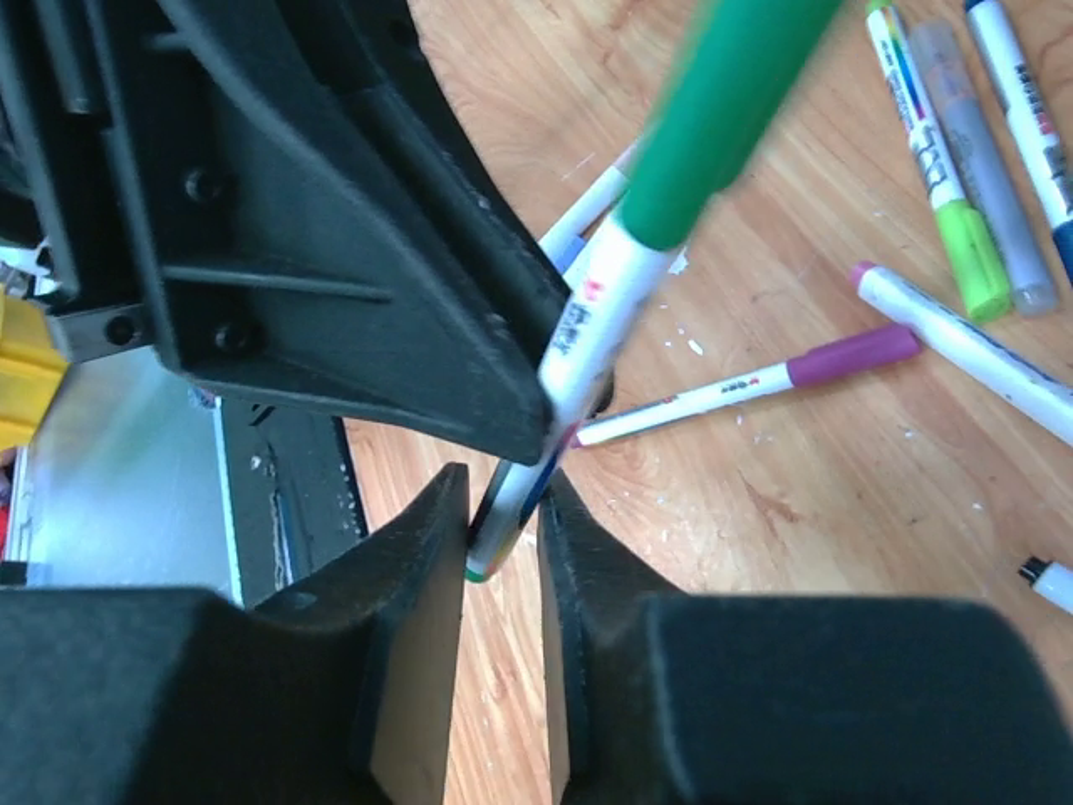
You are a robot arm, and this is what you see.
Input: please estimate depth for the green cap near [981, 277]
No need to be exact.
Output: 0.21 metres.
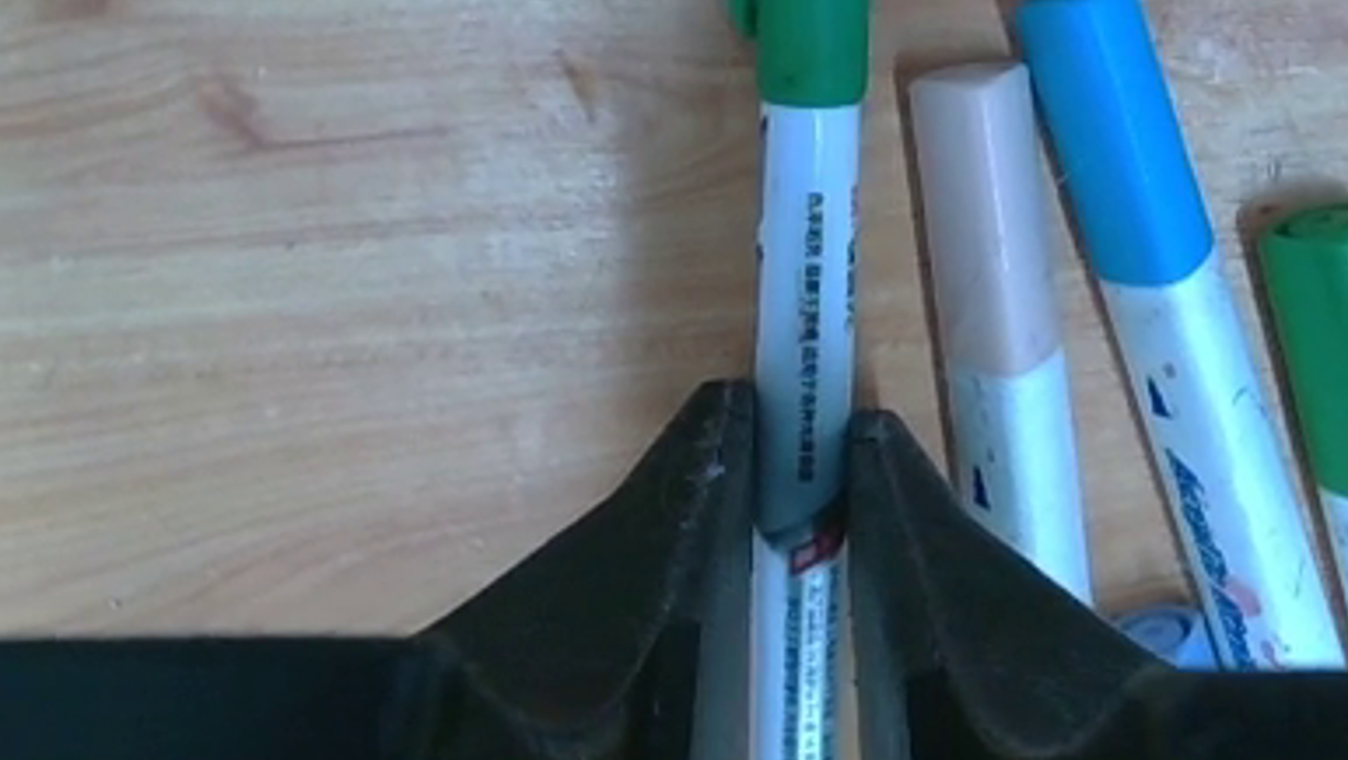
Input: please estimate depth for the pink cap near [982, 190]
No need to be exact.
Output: 0.14 metres.
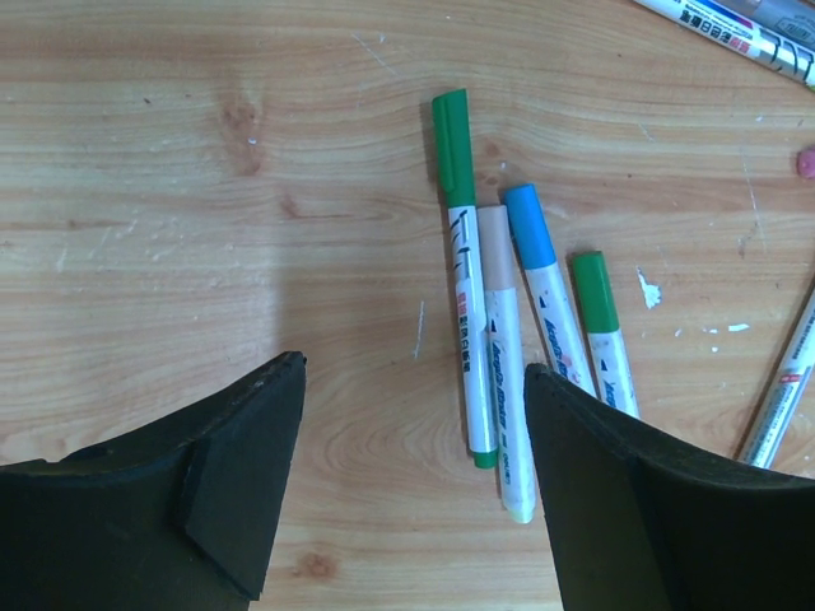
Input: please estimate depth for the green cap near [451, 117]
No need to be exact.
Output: 0.17 metres.
